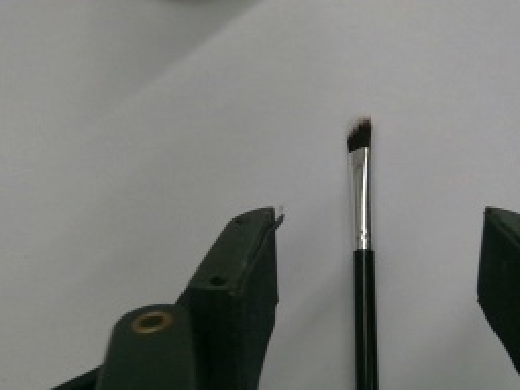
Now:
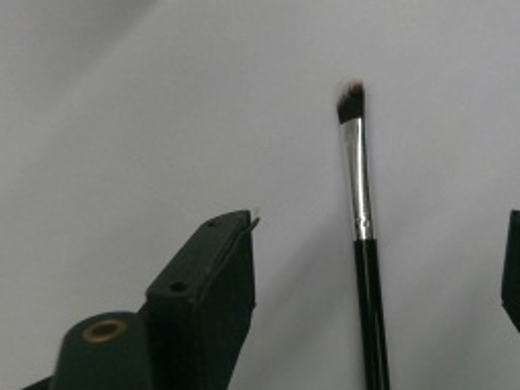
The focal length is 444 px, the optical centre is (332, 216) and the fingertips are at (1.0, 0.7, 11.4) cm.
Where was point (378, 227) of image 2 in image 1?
[376, 241]
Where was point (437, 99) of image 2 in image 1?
[434, 137]
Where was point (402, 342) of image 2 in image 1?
[394, 345]
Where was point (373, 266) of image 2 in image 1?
[370, 275]
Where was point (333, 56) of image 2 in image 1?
[347, 96]
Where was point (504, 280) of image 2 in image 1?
[479, 276]
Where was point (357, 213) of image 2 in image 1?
[359, 226]
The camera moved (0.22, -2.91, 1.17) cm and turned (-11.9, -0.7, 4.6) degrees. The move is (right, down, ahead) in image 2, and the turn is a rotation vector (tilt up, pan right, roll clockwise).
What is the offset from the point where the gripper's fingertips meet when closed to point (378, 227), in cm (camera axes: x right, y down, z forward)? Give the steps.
Match in image 1: (376, 241)
Lens distortion: small
With the camera's turn undone = (376, 241) rotated by (11.9, 0.7, -4.6) degrees = (380, 144)
Shift in y = 144 − 227 = -83 px
Pixels from centre = 144 − 216 = -72 px
Depth = (focal length × move down − pixels from centre × move ahead) ÷ shift = (444 × (-2.91) − (-72) × 1.17) ÷ (-83) = (-1292.04 − (-84.24)) ÷ (-83) = -1207.8 ÷ (-83) = 14.6 cm
Right of the camera = (x − centre x) × depth ÷ focal length = (378 − 332) × 14.6 ÷ 444 = 1.5 cm
Down from the camera = (y − centre y) × depth ÷ focal length = (227 − 216) × 14.6 ÷ 444 = 0.4 cm
Offset = (right, down, depth) − fingertips = (1.5, 0.4, 14.6) − (1.0, 0.7, 11.4) = (0.5, -0.3, 3.2) cm
Between the fingers? no
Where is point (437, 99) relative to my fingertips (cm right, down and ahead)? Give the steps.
Match in image 1: (434, 137)
Lens distortion: small
With the camera's turn undone = (434, 137) rotated by (11.9, 0.7, -4.6) degrees = (435, 27)
Shift in y = 27 − 99 = -72 px
Pixels from centre = 27 − 216 = -189 px
Depth = (focal length × move down − pixels from centre × move ahead) ÷ shift = (444 × (-2.91) − (-189) × 1.17) ÷ (-72) = (-1292.04 − (-221.13)) ÷ (-72) = -1070.91 ÷ (-72) = 14.9 cm
Right of the camera = (x − centre x) × depth ÷ focal length = (437 − 332) × 14.9 ÷ 444 = 3.5 cm
Down from the camera = (y − centre y) × depth ÷ focal length = (99 − 216) × 14.9 ÷ 444 = -3.9 cm
Offset = (right, down, depth) − fingertips = (3.5, -3.9, 14.9) − (1.0, 0.7, 11.4) = (2.5, -4.6, 3.5) cm
Between the fingers? no
